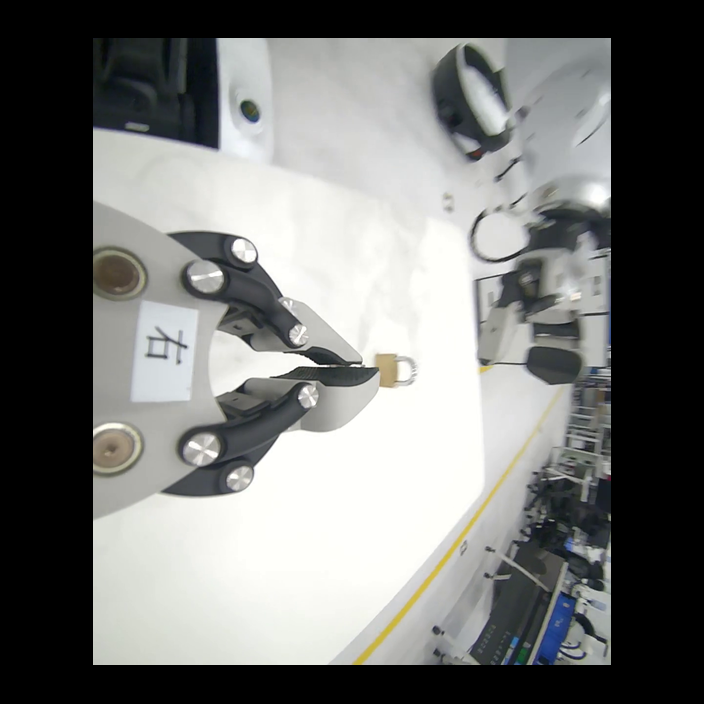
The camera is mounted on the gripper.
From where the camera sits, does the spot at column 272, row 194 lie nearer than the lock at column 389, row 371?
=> yes
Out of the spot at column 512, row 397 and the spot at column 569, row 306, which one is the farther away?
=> the spot at column 512, row 397
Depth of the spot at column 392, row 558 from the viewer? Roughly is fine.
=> 337 millimetres
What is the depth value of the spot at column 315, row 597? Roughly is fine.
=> 249 millimetres
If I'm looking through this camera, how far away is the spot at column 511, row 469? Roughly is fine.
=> 3014 millimetres
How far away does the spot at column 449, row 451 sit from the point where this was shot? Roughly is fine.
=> 440 millimetres
